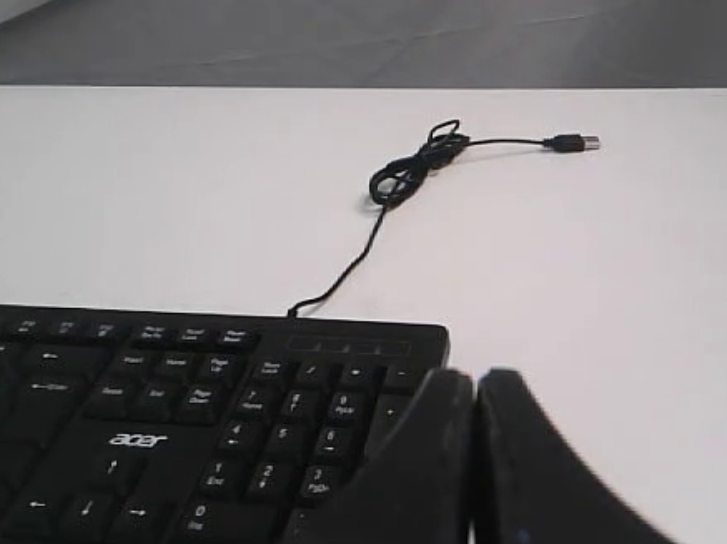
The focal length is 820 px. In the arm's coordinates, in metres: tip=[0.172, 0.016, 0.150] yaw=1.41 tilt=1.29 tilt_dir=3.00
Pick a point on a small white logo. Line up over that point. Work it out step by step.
Small white logo: pixel (140, 443)
Where the gripper would land: below the picture
Gap right in the picture ≈ -0.122 m
Gap up in the picture ≈ 0.121 m
Picture right, in the arm's axes = (cos(yaw), sin(yaw)) = (cos(1.41), sin(1.41)) = (0.160, 0.987)
Picture up, in the arm's axes = (-sin(yaw), cos(yaw)) = (-0.987, 0.160)
Move = gap right · picture right + gap up · picture up = -0.122 · (0.160, 0.987) + 0.121 · (-0.987, 0.160) = (-0.139, -0.101) m
Goal = tip + move = (0.172, 0.016) + (-0.139, -0.101) = (0.033, -0.085) m
Distance to move = √((-0.139)² + (-0.101)²) = 0.172 m
Lined up before moving (within 0.02 m)? 0.172 ≥ 0.02, so no
